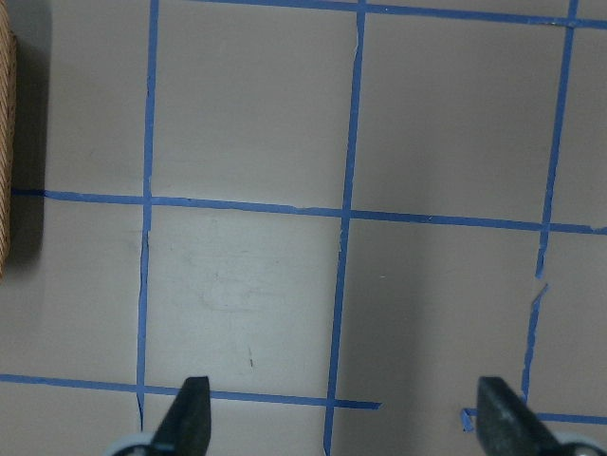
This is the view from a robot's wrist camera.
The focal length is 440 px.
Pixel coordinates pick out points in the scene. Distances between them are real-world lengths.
[request] distance from point (536, 184) to point (112, 275)?
[reply] 51.1 centimetres
[request] Distance, point (72, 441) to point (161, 186)?
[reply] 35.1 centimetres
[request] Length of the straight line joining point (378, 140) and point (393, 90)?
[reply] 5.6 centimetres
[request] Could you estimate how far point (161, 186) is from the camera?
[reply] 51.8 centimetres
